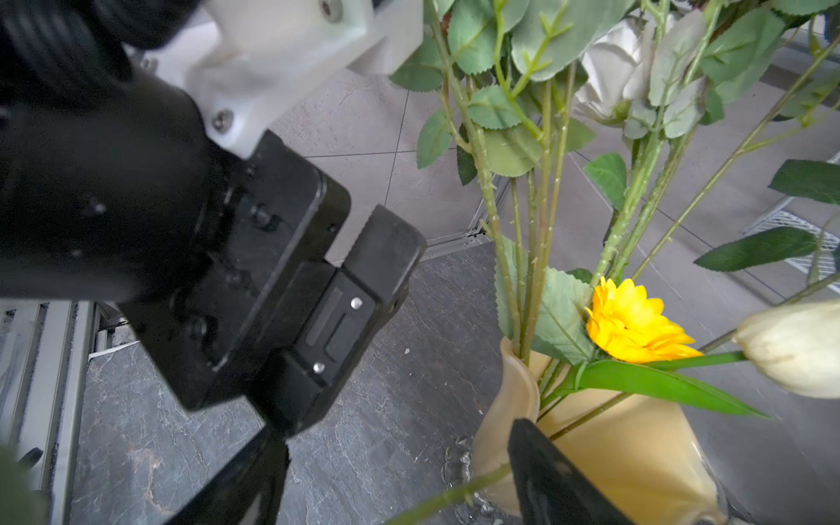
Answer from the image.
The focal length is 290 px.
**Question:** How distant is the sunflower from the gripper fingertips, in centimeters?
**Answer:** ~18 cm

**Question:** How distant is the thin green stem from the gripper fingertips, in centimeters?
**Answer:** ~32 cm

